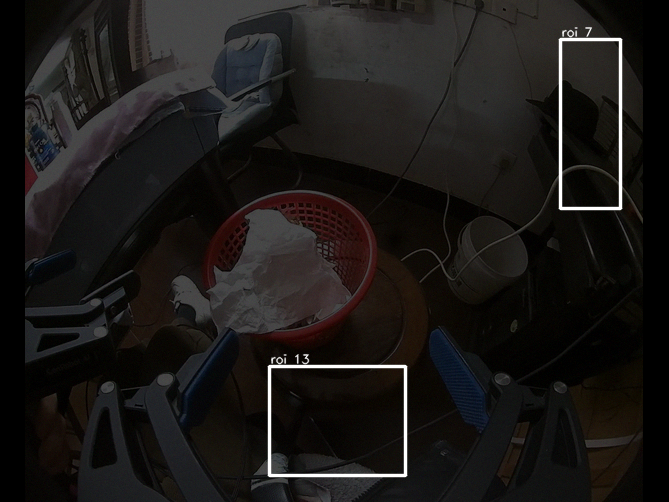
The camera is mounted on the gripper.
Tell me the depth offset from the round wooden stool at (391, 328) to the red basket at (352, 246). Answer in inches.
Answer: approx. -2.9in
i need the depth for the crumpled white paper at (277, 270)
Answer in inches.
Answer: approx. 9.3in
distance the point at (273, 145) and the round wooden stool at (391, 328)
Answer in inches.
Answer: approx. 46.6in
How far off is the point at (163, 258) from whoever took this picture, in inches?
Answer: approx. 36.6in
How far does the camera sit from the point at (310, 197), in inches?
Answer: approx. 12.5in
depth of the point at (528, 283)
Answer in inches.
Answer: approx. 17.2in
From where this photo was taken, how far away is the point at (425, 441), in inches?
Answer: approx. 22.3in
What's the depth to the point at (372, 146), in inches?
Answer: approx. 37.6in
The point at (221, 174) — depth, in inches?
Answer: approx. 12.8in
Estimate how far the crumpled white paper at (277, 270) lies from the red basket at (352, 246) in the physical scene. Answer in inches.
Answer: approx. 4.8in
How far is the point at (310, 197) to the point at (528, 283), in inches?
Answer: approx. 21.2in
